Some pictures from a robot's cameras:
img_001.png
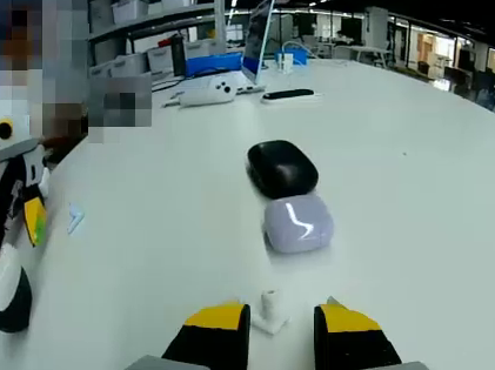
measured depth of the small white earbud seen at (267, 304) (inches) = 4.9
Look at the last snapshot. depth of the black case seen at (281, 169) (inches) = 8.7
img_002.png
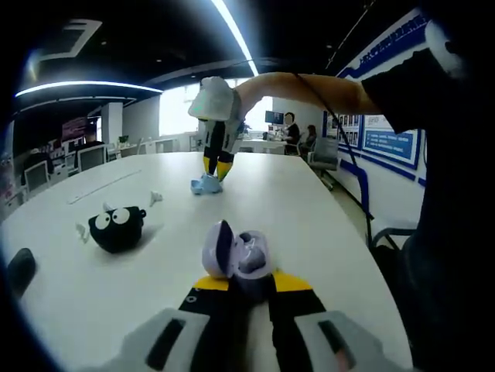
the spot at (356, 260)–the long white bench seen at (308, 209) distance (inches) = 4.8
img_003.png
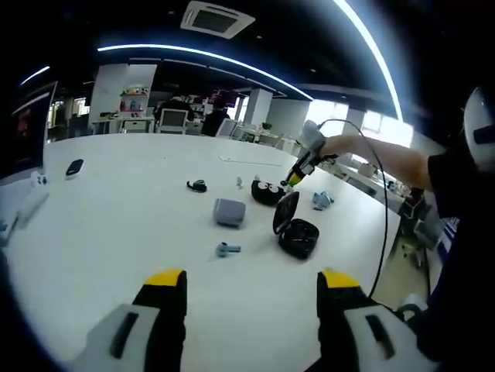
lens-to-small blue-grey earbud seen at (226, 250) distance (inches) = 7.4
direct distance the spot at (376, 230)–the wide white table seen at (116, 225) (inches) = 23.3
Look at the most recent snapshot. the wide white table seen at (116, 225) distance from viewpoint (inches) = 6.6
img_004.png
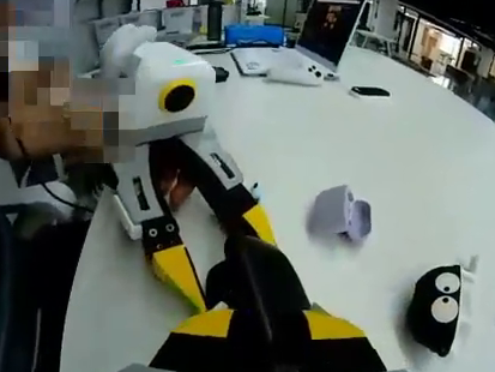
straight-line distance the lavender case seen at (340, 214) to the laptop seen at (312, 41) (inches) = 27.9
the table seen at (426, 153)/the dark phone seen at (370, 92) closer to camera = table
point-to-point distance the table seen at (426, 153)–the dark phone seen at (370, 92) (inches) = 9.4
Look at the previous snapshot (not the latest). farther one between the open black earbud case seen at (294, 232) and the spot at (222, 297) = open black earbud case seen at (294, 232)
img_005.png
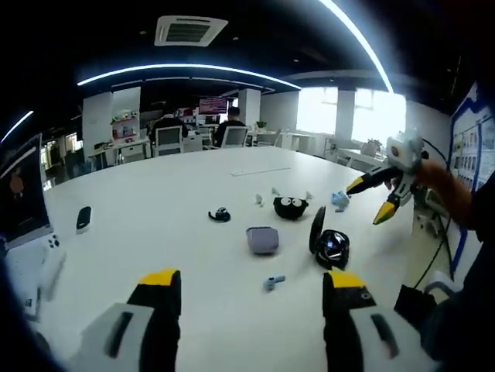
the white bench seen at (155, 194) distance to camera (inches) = 16.1
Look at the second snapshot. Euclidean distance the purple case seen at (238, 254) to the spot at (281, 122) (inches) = 171.2
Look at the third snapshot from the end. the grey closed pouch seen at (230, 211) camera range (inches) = 9.5
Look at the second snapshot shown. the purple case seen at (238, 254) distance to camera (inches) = 3.9
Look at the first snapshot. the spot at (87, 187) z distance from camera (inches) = 11.4
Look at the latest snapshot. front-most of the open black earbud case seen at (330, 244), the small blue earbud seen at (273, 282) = small blue earbud
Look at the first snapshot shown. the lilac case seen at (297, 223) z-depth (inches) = 6.5
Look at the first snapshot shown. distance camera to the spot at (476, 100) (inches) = 105.9
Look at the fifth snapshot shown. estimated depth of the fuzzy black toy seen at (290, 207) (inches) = 12.9
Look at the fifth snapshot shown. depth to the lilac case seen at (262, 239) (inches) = 9.4
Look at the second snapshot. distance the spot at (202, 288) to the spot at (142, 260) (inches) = 3.6
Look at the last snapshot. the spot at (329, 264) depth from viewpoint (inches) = 8.1
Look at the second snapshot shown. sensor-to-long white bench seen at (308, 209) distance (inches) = 9.7
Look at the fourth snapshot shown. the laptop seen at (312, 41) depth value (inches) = 27.3
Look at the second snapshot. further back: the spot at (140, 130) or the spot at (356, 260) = spot at (140, 130)
